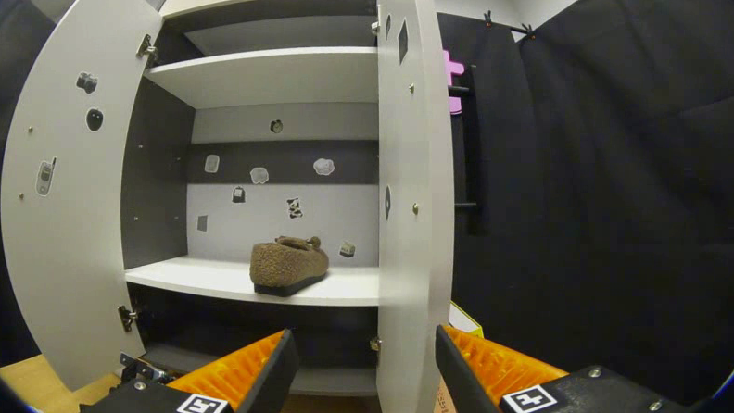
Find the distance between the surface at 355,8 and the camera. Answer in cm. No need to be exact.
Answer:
45 centimeters
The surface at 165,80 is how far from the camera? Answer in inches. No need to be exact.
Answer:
17 inches
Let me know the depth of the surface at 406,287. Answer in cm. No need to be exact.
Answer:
22 centimeters
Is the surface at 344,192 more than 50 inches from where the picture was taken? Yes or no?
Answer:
no
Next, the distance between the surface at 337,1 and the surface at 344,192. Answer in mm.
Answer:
469 millimeters
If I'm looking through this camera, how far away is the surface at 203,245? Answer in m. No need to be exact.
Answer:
0.65 meters
